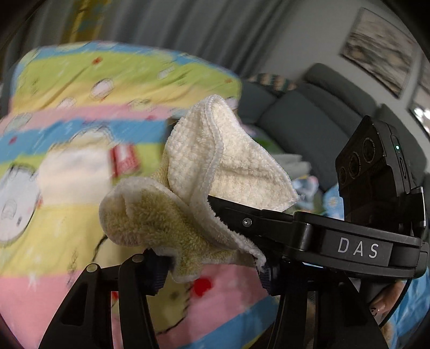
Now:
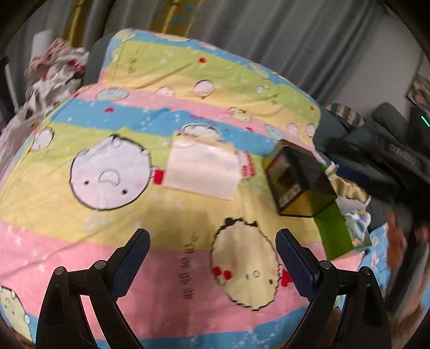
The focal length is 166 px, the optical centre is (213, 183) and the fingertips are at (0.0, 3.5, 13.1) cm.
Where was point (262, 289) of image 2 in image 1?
[163, 308]
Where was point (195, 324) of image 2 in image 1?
out of view
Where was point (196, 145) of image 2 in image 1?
[63, 154]
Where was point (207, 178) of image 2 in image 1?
[76, 187]
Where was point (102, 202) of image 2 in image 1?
[5, 237]
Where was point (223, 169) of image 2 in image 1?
[90, 171]
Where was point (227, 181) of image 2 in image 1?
[96, 183]
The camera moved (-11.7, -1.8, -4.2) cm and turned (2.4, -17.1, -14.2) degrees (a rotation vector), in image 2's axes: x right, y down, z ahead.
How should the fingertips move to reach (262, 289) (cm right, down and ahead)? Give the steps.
Same point in image 1: (163, 308)
Lens distortion: too large to triangulate
Depth ≈ 19.9 cm
Right of the camera ≈ 7.2 cm
Down from the camera ≈ 15.6 cm
From the fingertips = (right, down, depth) - fingertips = (7.2, 15.6, 19.9) - (0.0, 3.5, 13.1) = (7.2, 12.1, 6.8) cm
Between the fingers? no
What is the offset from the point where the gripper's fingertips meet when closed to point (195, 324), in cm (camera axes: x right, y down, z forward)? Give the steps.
Same point in image 1: out of view, so can't triangulate
Depth ≈ 14.1 cm
Right of the camera ≈ -2.1 cm
Down from the camera ≈ 16.5 cm
From the fingertips = (right, down, depth) - fingertips = (-2.1, 16.5, 14.1) - (0.0, 3.5, 13.1) = (-2.1, 13.0, 1.0) cm
Between the fingers? no
